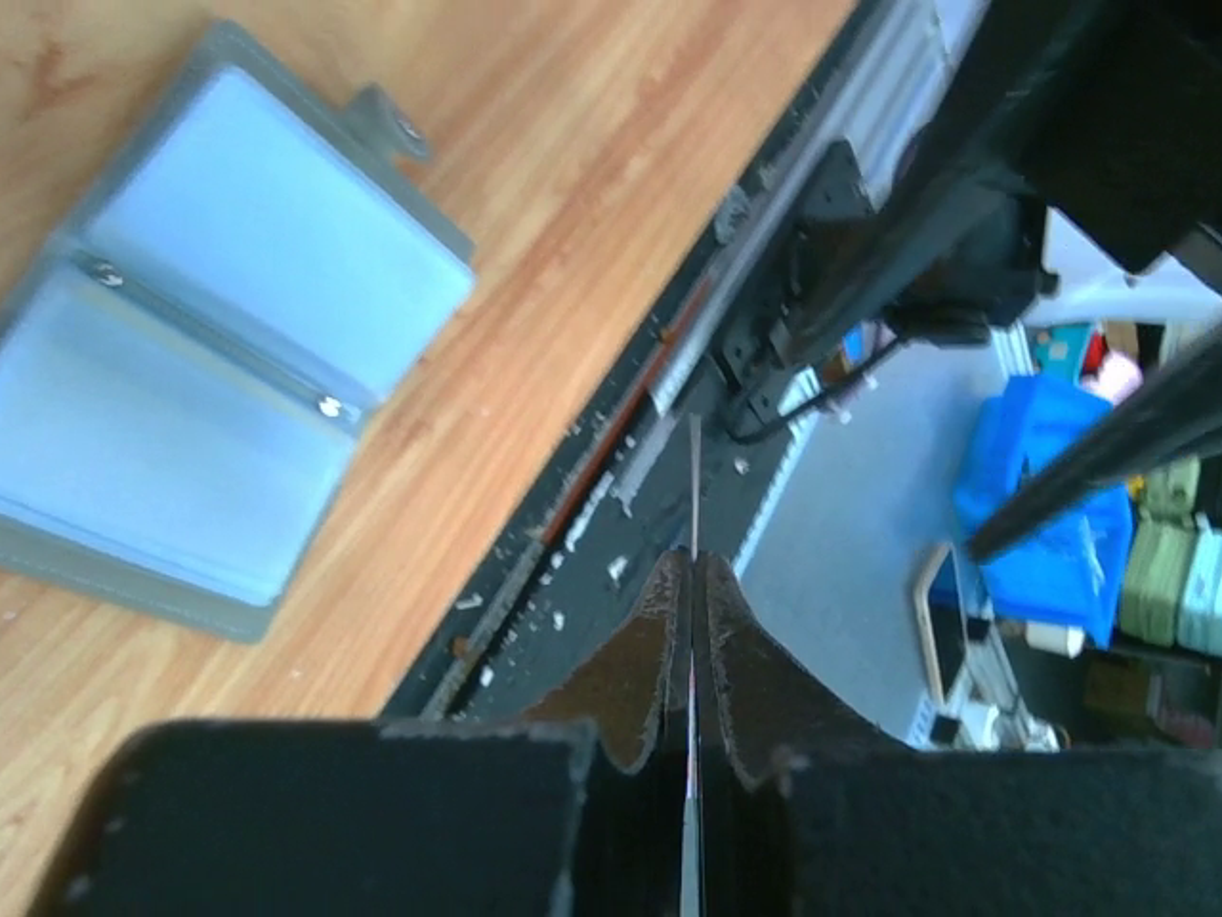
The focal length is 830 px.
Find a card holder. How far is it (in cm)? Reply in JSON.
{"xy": [182, 363], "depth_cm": 23.2}
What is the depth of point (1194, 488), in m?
4.049
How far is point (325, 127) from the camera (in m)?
0.238
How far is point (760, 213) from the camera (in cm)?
48.4
